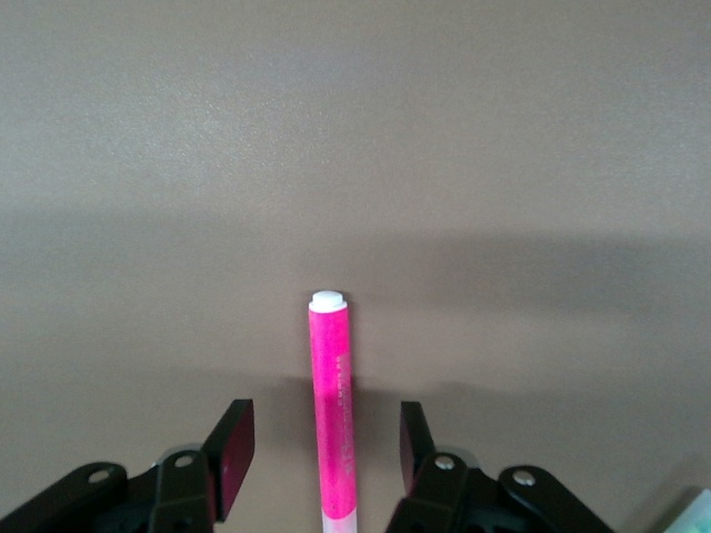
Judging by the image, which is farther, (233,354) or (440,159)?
(233,354)

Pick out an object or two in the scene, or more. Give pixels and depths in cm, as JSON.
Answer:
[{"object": "magenta pen", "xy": [331, 400], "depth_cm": 17.5}]

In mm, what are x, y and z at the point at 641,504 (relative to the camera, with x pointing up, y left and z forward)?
(-102, -122, 184)

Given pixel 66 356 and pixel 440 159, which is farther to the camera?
pixel 66 356

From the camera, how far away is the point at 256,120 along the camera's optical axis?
0.17 meters

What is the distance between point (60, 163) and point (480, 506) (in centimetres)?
19.8

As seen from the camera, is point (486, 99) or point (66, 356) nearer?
point (486, 99)

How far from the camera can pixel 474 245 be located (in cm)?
17.0

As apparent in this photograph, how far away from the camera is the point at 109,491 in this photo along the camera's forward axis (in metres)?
0.10

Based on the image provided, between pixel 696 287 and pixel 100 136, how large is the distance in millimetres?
245

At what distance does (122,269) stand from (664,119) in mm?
222

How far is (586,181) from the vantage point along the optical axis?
16.2 centimetres

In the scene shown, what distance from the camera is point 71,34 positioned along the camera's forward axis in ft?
0.55

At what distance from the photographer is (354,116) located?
0.17 meters

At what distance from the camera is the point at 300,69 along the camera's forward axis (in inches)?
6.42

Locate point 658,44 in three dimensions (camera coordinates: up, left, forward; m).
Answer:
(0.080, -0.107, 0.152)

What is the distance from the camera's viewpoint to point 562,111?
15.9cm

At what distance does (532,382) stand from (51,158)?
0.22m
